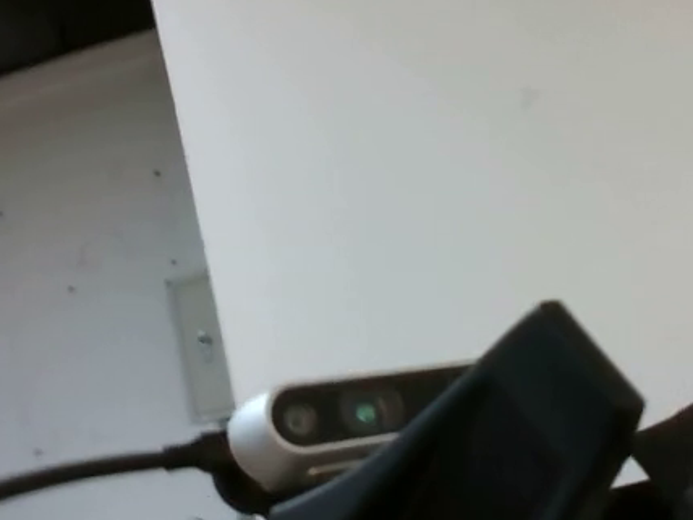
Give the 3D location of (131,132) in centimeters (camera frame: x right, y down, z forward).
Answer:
(-41.5, -24.8, 195.4)

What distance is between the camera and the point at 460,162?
0.898 m

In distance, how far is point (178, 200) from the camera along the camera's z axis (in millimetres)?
1903

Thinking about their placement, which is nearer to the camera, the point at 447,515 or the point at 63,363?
the point at 447,515

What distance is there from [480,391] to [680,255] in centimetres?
73.7

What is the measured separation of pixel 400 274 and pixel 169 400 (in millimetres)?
1064

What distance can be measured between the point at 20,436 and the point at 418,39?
1.405 m

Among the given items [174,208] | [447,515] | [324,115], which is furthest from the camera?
[174,208]

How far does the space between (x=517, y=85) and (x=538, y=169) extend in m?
0.079

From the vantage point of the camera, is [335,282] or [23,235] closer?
[335,282]

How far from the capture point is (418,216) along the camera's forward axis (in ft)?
2.996

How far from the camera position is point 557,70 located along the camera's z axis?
866mm

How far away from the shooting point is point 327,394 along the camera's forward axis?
0.855 feet

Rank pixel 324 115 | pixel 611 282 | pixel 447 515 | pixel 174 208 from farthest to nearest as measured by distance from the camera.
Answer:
pixel 174 208 → pixel 324 115 → pixel 611 282 → pixel 447 515

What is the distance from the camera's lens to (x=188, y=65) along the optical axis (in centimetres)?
104.3

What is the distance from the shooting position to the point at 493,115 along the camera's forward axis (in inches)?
34.97

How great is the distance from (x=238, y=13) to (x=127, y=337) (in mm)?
1037

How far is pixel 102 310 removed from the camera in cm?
194.7

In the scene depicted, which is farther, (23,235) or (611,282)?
(23,235)

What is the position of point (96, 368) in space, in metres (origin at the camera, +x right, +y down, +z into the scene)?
(-0.485, 0.212, 1.943)

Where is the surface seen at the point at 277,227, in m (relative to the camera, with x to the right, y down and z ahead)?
(-0.068, -0.032, 0.977)

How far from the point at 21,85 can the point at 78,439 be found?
727mm

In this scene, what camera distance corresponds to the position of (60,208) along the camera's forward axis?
2003 mm
